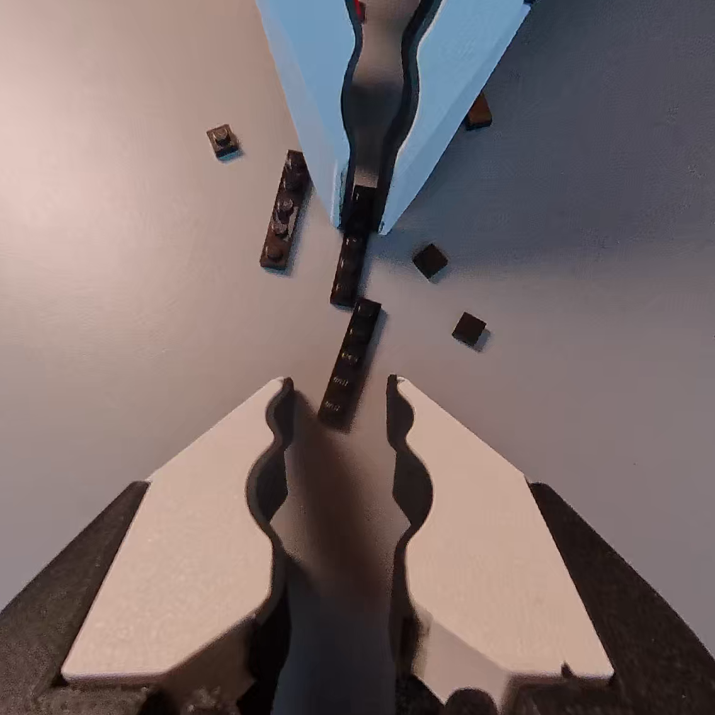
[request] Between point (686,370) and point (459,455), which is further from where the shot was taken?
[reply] Point (686,370)
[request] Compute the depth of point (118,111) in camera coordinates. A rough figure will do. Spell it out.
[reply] Eighteen centimetres
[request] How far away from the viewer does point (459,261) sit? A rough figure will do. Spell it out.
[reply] Seventeen centimetres
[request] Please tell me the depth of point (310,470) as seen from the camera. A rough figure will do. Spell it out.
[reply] Fifteen centimetres
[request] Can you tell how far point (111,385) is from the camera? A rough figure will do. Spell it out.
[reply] Fifteen centimetres
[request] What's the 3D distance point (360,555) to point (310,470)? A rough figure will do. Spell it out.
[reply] Three centimetres
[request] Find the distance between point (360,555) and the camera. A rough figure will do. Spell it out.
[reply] Fourteen centimetres
